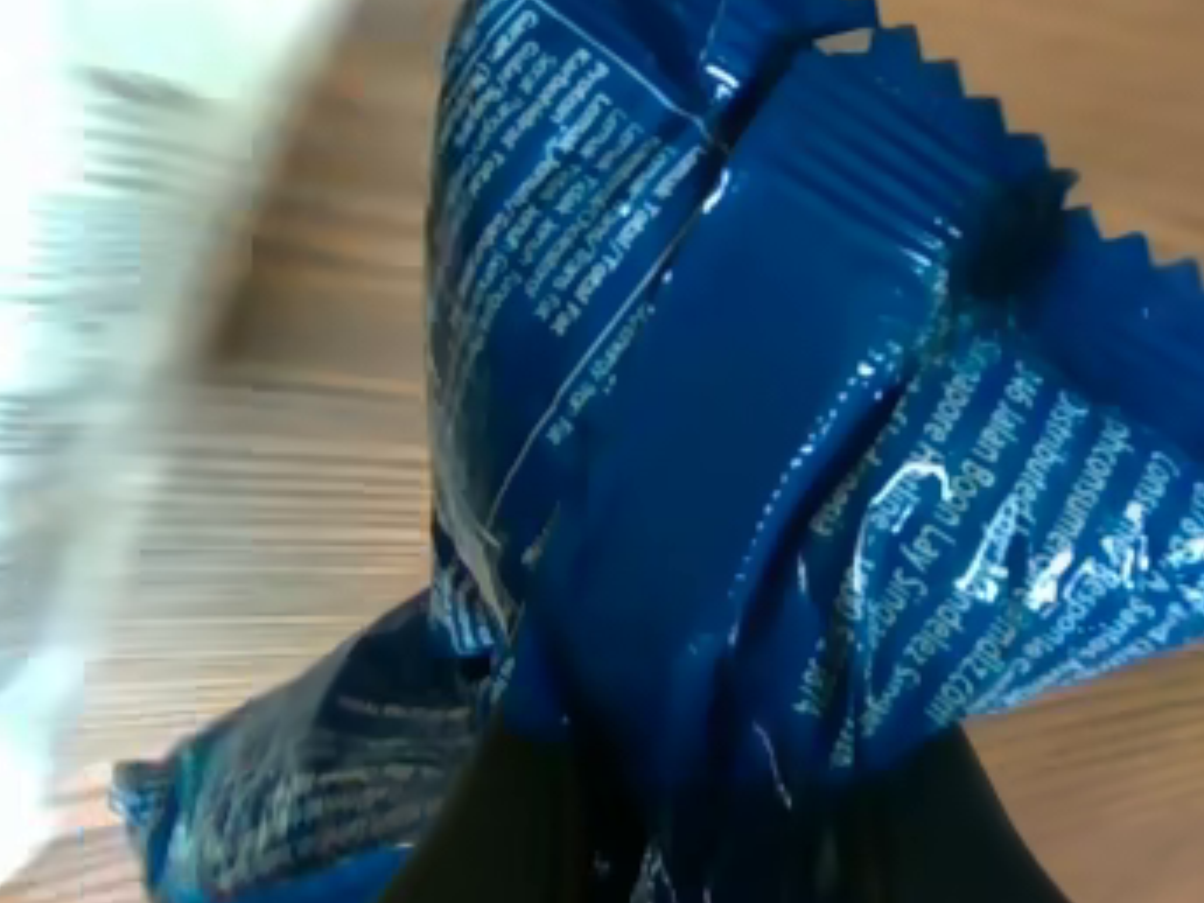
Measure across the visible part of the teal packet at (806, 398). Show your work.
Real size ≈ 5.0 cm
Endpoints: (563, 737), (1002, 126)
Apparent size = sqrt((1002 - 563)^2 + (737 - 126)^2) = 752 px
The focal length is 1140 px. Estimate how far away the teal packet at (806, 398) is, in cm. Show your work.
Distance = focal length * real size / apparent size = 1140 * 5.0 / 752 = 7.6 cm
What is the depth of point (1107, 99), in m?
0.303
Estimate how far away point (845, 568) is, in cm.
7.1
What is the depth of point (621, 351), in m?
0.077
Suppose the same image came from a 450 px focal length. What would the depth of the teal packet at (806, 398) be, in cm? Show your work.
Distance = focal length * real size / apparent size = 450 * 5.0 / 752 = 3.0 cm
